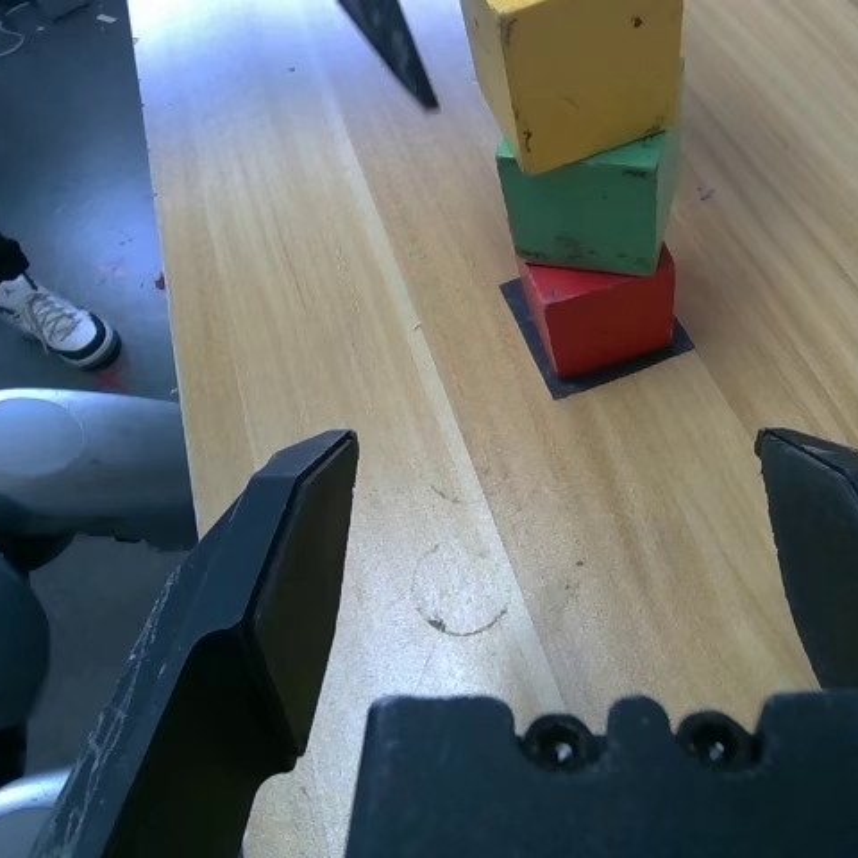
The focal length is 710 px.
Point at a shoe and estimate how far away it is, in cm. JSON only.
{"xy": [70, 331], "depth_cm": 135.4}
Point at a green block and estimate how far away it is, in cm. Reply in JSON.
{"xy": [594, 213], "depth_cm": 18.5}
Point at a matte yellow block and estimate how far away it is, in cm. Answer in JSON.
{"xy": [578, 75], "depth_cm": 15.3}
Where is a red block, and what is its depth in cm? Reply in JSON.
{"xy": [597, 320], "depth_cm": 21.5}
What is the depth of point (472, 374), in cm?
24.4
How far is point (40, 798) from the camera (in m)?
0.326
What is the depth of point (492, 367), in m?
0.244
